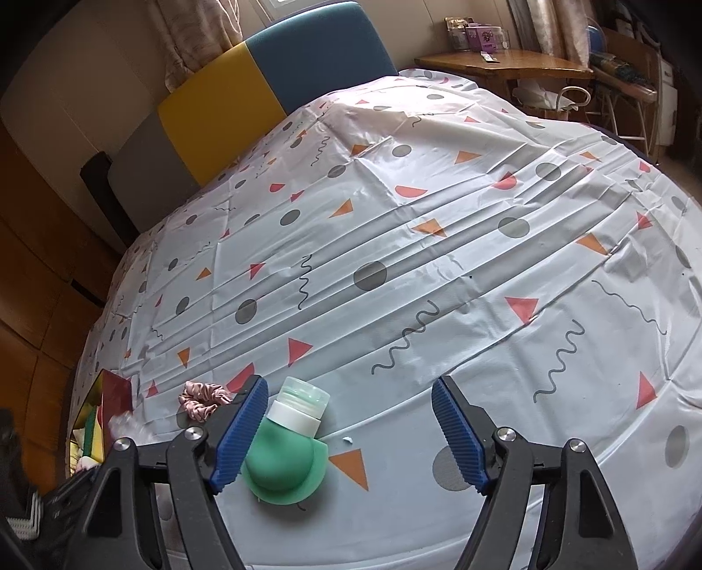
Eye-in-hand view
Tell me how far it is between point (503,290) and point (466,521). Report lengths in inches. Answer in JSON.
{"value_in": 6}
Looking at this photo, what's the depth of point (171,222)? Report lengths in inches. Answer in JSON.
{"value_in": 20}
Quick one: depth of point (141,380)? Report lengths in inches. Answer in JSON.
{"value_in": 11}
